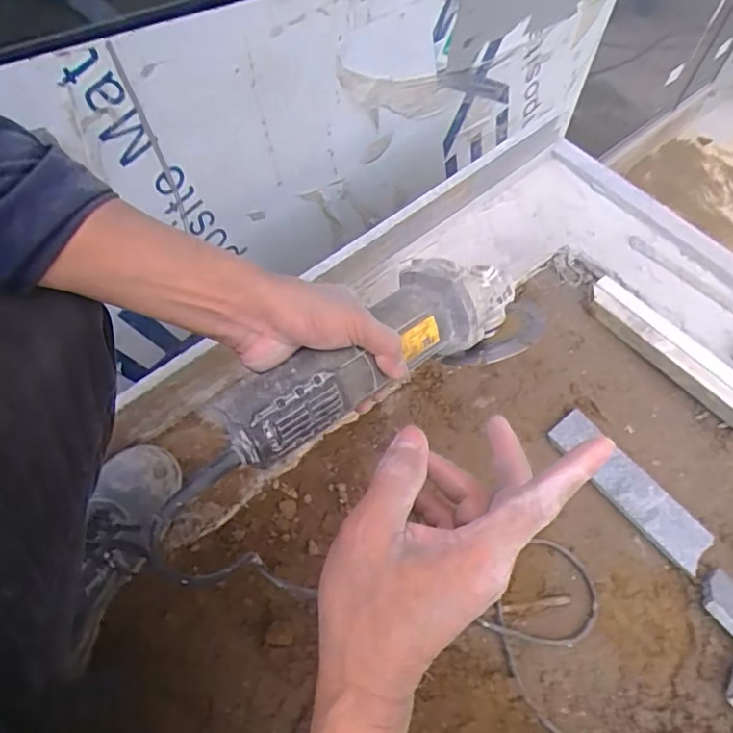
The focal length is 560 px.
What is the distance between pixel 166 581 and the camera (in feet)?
2.29

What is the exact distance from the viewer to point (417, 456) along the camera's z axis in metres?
0.28

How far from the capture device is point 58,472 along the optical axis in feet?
1.18

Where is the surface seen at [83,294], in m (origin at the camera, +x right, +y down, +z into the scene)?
(-0.173, -0.044, 0.342)

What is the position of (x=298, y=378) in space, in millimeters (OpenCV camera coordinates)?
(-45, 8, 371)

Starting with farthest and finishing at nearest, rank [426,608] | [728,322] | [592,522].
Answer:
[728,322], [592,522], [426,608]

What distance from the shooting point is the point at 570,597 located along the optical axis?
74.7cm

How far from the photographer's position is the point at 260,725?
0.66m

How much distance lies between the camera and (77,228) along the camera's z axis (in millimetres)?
318

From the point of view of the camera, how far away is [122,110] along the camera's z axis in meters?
0.68

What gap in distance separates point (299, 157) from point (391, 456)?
29.25 inches

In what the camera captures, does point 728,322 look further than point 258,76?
Yes

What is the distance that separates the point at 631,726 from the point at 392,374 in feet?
1.92

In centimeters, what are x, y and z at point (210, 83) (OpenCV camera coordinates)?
(-19.3, -35.0, 69.5)

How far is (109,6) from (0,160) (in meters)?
1.34

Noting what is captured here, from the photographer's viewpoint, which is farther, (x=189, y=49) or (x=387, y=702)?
(x=189, y=49)

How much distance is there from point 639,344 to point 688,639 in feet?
1.36

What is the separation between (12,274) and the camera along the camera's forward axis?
31.9cm

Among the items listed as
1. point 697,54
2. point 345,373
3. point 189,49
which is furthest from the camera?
point 697,54

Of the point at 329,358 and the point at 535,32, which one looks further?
the point at 535,32

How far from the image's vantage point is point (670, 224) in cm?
97.6

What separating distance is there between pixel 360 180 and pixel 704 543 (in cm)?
81.3

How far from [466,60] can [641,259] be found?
18.96 inches
